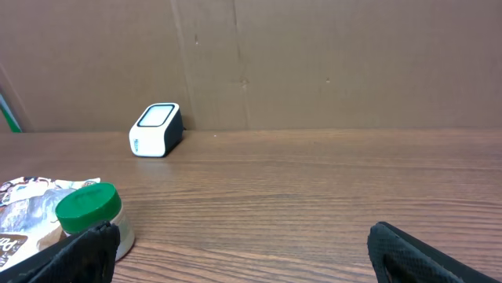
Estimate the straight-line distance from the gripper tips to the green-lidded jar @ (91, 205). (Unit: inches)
10.8 inches
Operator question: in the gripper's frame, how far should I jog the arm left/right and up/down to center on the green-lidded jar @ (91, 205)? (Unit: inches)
left by 7.3 inches, down by 4.7 inches
